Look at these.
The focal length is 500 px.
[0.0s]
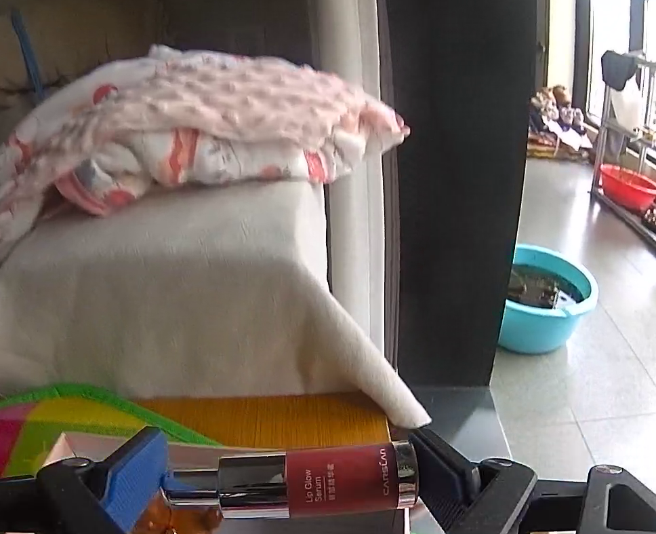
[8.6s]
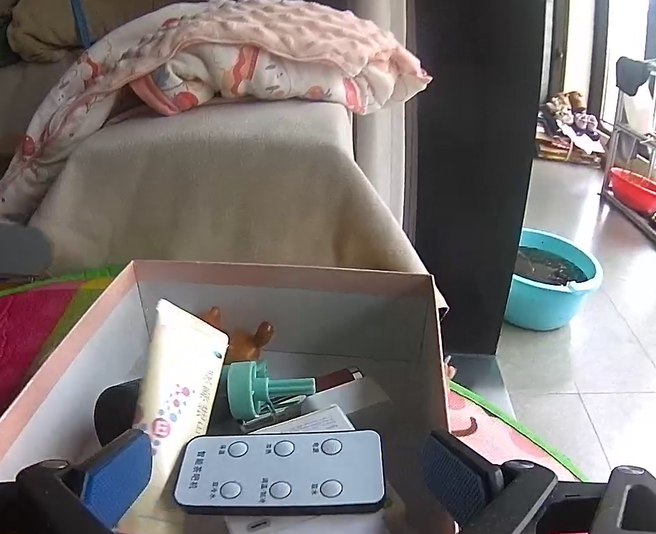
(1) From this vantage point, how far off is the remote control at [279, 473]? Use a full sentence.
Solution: The remote control at [279, 473] appears at a camera distance of 18.6 centimeters.
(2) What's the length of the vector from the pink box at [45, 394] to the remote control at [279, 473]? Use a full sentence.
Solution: The estimated distance from the remote control at [279, 473] to the pink box at [45, 394] is 12.3 centimeters.
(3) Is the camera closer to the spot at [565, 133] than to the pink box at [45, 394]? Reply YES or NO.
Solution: NO.
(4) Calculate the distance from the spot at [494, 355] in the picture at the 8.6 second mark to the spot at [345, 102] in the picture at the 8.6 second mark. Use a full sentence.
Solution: The distance separating the spot at [494, 355] in the picture at the 8.6 second mark and the spot at [345, 102] in the picture at the 8.6 second mark is roughly 85.4 centimeters.
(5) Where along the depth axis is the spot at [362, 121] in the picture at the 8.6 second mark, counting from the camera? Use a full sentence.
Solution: Seen from the camera, the spot at [362, 121] in the picture at the 8.6 second mark lies at a depth of 66.0 centimeters.
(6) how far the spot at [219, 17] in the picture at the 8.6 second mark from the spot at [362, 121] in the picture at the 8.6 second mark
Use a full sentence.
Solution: The direct distance between the spot at [219, 17] in the picture at the 8.6 second mark and the spot at [362, 121] in the picture at the 8.6 second mark works out to 30.1 centimeters.
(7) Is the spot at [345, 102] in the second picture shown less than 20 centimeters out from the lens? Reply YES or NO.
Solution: NO.
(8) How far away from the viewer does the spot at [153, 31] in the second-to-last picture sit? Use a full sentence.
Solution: The distance from the camera to the spot at [153, 31] in the second-to-last picture is 82.9 centimeters.
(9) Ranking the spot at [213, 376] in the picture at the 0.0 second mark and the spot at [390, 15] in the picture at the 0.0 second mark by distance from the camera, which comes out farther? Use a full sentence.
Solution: Given the spot at [213, 376] in the picture at the 0.0 second mark and the spot at [390, 15] in the picture at the 0.0 second mark, the farther one from the lens is the spot at [390, 15] in the picture at the 0.0 second mark.
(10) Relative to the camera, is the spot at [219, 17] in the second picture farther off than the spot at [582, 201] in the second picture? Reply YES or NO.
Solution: NO.
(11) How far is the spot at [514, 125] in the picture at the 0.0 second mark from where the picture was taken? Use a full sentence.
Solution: In camera coordinates, the spot at [514, 125] in the picture at the 0.0 second mark has a depth of 80.8 centimeters.
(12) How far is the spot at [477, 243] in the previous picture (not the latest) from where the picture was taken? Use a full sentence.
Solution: Looking through the camera, the spot at [477, 243] in the previous picture (not the latest) is about 91.7 centimeters away.
